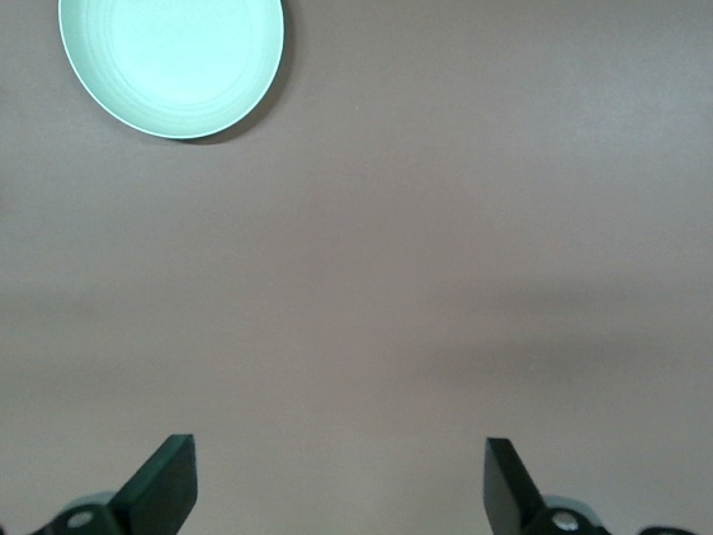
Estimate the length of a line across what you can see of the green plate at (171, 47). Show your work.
Real size ≈ 22.2 cm
Edges: (65, 50), (282, 50)
Size in pixels = 282 - 65 = 217 px
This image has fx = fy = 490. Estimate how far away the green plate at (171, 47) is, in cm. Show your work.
Distance from the camera = focal length * real size / size in pixels = 490 * 22.2 / 217 = 50.1 cm
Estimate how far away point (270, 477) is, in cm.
62.7
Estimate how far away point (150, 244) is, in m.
0.564
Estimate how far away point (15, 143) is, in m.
0.538
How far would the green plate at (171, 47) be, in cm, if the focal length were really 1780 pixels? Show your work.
Distance from the camera = focal length * real size / size in pixels = 1780 * 22.2 / 217 = 182.1 cm
